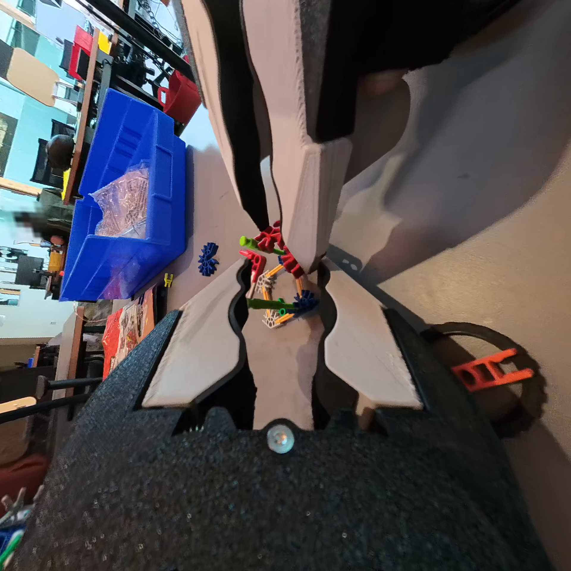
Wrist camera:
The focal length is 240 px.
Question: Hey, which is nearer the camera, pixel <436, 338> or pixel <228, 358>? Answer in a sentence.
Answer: It's pixel <228, 358>.

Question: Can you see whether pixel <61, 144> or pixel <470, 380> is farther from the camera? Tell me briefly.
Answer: Farther: pixel <61, 144>

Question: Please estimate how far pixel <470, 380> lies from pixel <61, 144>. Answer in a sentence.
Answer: It's about 234.8 centimetres.

